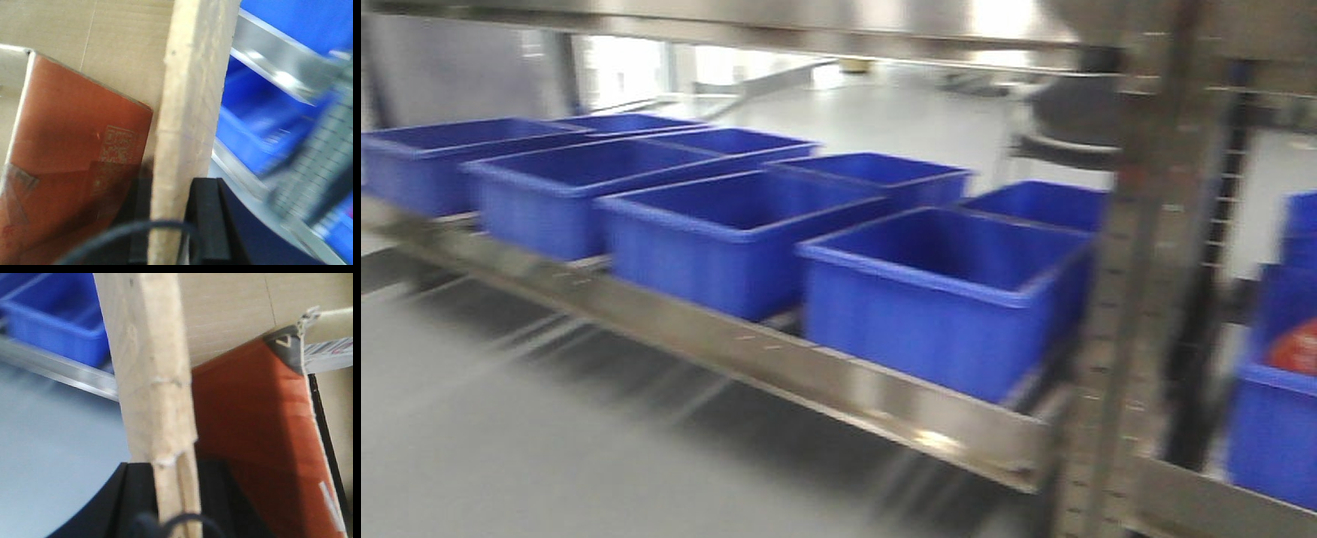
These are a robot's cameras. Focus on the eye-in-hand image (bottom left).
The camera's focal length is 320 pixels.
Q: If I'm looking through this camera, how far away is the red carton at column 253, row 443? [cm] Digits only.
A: 15.7
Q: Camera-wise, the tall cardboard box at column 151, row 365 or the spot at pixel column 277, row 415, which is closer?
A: tall cardboard box at column 151, row 365
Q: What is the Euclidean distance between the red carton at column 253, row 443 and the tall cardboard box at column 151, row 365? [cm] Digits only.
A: 9.1
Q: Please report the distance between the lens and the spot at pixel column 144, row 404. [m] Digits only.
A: 0.094
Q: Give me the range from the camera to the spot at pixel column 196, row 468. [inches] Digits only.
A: 3.5
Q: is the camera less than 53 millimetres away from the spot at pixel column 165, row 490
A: no
